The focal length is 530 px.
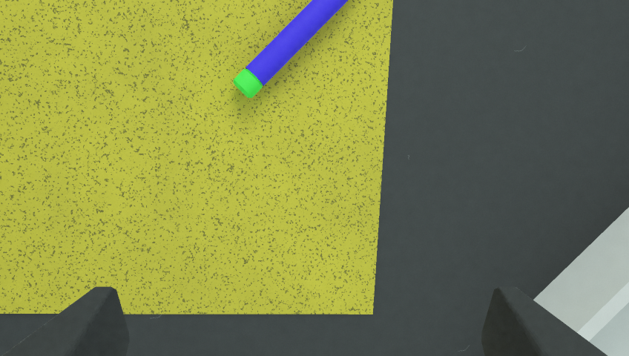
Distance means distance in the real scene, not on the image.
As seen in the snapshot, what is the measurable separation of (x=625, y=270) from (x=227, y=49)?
0.205m

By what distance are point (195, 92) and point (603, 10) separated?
0.202 metres

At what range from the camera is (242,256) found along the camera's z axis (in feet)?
0.798

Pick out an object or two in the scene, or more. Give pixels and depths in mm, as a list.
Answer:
- marker [285, 45]: 226 mm

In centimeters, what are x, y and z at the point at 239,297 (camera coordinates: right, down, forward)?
(-3.5, 5.6, 24.5)

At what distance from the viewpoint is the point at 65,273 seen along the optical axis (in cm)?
23.2

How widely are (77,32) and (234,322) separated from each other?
146mm

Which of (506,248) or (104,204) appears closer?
(104,204)

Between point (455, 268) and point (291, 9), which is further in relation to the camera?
point (455, 268)

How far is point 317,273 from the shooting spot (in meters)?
0.249

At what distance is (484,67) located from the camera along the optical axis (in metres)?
0.253

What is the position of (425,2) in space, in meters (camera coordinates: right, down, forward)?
(0.052, -0.082, 0.246)

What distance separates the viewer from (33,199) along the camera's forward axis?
0.228 meters

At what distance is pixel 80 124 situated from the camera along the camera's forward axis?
22.8 centimetres

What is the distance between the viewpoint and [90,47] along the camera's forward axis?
0.740ft

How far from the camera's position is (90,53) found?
0.226 m

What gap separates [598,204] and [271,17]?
0.618 ft

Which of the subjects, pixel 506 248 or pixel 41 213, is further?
pixel 506 248
